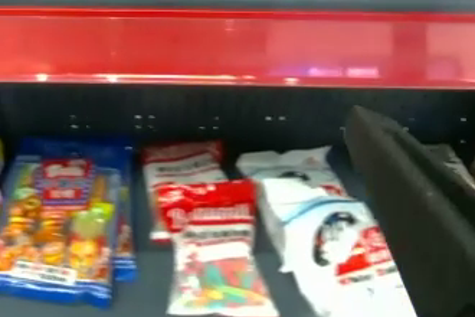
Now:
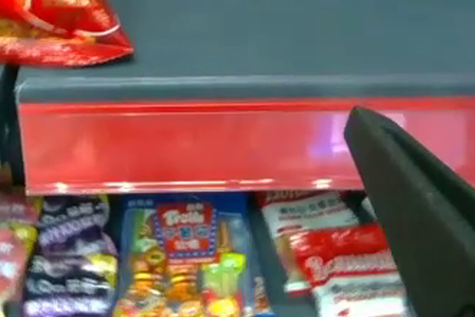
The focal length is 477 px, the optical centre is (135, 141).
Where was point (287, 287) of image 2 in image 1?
[152, 235]
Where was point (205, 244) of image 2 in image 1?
[78, 194]
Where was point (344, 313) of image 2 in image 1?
[193, 256]
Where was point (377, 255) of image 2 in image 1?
[234, 208]
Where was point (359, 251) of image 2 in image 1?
[218, 204]
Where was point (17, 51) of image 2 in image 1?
out of view
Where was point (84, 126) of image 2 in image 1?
out of view
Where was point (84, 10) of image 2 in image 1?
out of view
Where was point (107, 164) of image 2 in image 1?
out of view
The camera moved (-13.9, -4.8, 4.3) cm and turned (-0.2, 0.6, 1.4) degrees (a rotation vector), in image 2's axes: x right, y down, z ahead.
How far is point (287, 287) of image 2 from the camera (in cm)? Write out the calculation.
Match in image 1: (152, 235)
Lens distortion: small
Corrected for the turn = (152, 235) rotated by (0.2, -0.6, -1.4) degrees = (149, 233)
Shift in x = 149 - 287 = -138 px
Pixels from centre = 149 - 135 = 14 px
Depth = (focal length * move right - pixels from centre * move ahead) / shift = (477 * (-13.9) - 14 * 4.3) / (-138) = (-6630.3 - 60.2) / (-138) = -6690.5 / (-138) = 48.5 cm
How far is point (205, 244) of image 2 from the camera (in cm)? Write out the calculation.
Match in image 1: (78, 194)
Lens distortion: small
Corrected for the turn = (78, 194) rotated by (0.2, -0.6, -1.4) degrees = (74, 194)
Shift in x = 74 - 205 = -131 px
Pixels from centre = 74 - 135 = -61 px
Depth = (focal length * move right - pixels from centre * move ahead) / shift = (477 * (-13.9) - (-61) * 4.3) / (-131) = (-6630.3 - (-262.3)) / (-131) = -6368 / (-131) = 48.6 cm
